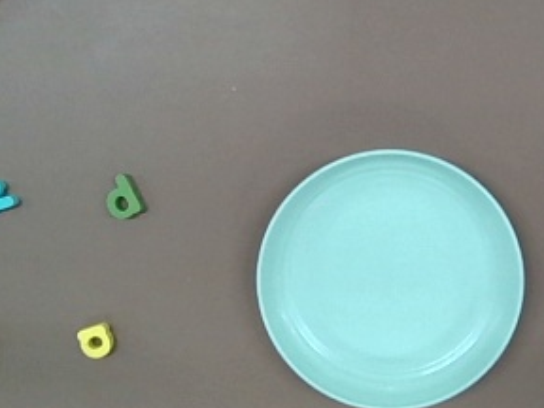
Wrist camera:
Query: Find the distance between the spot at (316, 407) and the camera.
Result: 23.2 in.
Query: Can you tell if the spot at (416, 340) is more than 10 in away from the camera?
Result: Yes.
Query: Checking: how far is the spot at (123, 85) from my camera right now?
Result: 23.0 in.
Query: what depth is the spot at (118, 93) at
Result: 23.1 in.
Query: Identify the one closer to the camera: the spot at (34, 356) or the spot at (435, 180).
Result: The spot at (435, 180).
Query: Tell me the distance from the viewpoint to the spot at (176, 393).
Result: 24.0 in.
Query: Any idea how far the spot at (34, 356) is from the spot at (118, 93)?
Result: 8.8 in.
